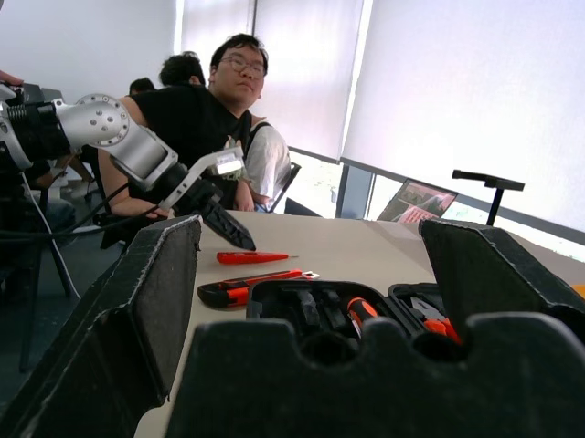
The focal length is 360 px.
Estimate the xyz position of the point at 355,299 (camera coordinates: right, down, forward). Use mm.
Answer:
(68, 88, 378)

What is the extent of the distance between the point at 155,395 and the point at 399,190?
1185 mm

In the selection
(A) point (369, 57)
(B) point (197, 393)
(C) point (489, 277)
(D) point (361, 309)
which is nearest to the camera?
(B) point (197, 393)

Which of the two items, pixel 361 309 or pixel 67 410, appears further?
pixel 361 309

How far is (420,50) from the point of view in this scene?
1267mm

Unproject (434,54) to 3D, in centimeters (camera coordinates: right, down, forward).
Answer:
(48.3, -54.0, 120.8)

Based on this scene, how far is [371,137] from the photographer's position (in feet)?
4.99

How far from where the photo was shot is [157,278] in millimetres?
67

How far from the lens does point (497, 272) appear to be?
0.07 metres

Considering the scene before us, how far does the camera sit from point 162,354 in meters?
0.07

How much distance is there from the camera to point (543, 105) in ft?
2.91

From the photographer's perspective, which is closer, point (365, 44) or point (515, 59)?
point (515, 59)

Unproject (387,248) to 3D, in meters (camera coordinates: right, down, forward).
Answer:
(0.168, 0.057, 0.628)

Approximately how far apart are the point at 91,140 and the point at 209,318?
0.716ft

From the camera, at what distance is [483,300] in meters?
0.07

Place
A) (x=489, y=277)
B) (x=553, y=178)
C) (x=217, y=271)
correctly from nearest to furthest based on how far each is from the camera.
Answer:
(x=489, y=277)
(x=217, y=271)
(x=553, y=178)

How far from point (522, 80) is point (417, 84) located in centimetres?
39.4

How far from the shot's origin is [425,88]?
4.082ft

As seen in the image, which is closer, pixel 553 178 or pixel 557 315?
pixel 557 315

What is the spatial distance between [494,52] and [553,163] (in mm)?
371

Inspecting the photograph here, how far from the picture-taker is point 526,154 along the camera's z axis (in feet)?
3.00

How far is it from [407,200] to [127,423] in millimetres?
1143

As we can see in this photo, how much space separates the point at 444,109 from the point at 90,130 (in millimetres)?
1092
